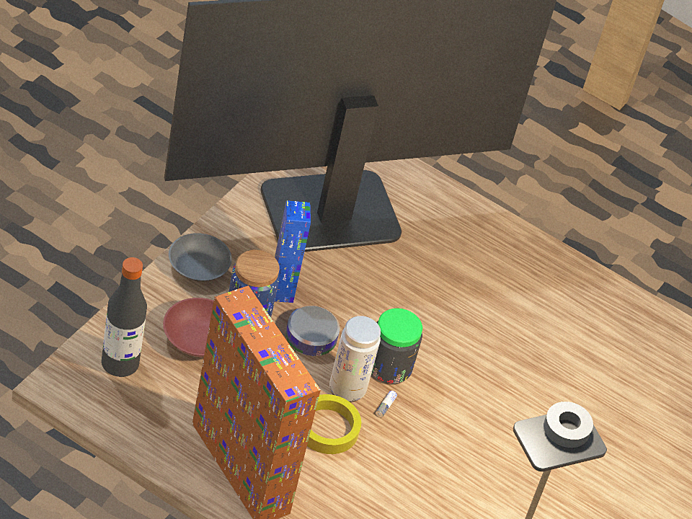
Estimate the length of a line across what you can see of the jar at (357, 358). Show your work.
Physical span ≈ 6.0 cm
Endpoints: (336, 353), (373, 362)
Apparent span = √((373 − 336)² + (362 − 353)²) = 38 px
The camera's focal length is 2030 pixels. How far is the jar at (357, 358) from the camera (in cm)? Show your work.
Distance from the camera = focal length × physical span / apparent span = 2030 × 6.0 / 38 = 320.5 cm
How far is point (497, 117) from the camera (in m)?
3.438
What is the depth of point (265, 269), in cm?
323.7
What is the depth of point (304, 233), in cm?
322.8
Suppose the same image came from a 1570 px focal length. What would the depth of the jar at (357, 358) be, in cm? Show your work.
Distance from the camera = focal length × physical span / apparent span = 1570 × 6.0 / 38 = 247.9 cm
